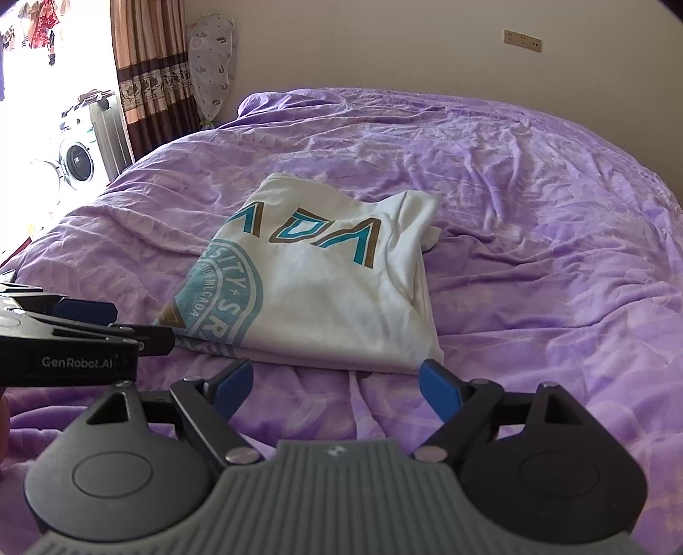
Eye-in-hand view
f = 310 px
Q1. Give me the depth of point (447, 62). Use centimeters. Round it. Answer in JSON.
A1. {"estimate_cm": 151}

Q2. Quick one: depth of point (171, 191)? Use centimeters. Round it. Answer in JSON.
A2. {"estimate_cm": 47}

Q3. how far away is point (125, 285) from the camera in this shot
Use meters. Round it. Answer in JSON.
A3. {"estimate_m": 0.28}

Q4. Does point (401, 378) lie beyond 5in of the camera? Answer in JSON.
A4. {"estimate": true}

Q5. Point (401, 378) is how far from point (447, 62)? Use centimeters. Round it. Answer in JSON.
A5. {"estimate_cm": 201}

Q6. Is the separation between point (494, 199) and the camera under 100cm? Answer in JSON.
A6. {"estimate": true}

